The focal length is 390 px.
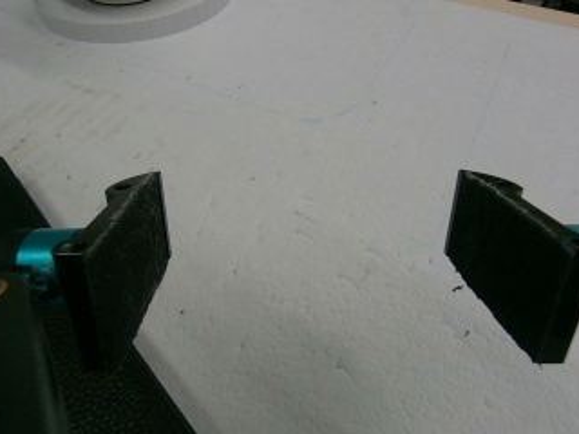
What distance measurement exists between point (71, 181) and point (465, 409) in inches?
8.23

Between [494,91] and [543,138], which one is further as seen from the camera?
[494,91]

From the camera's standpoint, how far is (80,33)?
11.55 inches

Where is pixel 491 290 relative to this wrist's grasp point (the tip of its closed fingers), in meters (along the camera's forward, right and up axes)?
(-0.017, 0.043, -0.011)

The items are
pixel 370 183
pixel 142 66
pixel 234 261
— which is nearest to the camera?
pixel 234 261

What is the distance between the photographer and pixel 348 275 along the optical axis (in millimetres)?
172

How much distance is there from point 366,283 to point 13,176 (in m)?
0.175

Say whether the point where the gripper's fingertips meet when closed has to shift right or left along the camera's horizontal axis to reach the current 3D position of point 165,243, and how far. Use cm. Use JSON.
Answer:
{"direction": "left", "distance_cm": 4.1}

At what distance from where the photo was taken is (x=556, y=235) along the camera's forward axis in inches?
3.02

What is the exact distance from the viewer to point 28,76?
26.7cm

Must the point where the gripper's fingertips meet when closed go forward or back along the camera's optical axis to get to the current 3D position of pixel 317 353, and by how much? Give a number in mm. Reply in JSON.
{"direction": "forward", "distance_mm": 38}

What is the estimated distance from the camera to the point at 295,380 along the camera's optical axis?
0.145 meters

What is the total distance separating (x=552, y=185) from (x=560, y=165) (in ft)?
0.057

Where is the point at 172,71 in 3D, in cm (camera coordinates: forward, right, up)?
(26.9, -8.1, 10.1)

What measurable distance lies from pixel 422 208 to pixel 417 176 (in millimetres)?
22

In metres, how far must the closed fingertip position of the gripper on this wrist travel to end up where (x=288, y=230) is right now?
0.074

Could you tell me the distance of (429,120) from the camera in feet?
0.775

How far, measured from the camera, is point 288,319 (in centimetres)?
15.9

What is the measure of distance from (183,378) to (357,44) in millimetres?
253

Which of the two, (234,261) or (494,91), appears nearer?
(234,261)

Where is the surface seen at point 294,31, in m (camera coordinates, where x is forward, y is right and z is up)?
(0.302, 0.003, 0.143)

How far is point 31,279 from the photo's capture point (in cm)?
7.4

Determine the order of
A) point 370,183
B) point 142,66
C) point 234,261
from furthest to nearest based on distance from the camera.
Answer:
point 142,66 > point 370,183 > point 234,261

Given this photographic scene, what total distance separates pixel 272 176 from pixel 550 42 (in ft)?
0.785

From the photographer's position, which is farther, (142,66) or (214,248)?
(142,66)

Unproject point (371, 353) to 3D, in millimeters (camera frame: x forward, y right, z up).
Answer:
(151, 31, -52)

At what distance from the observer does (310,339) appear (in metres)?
0.154
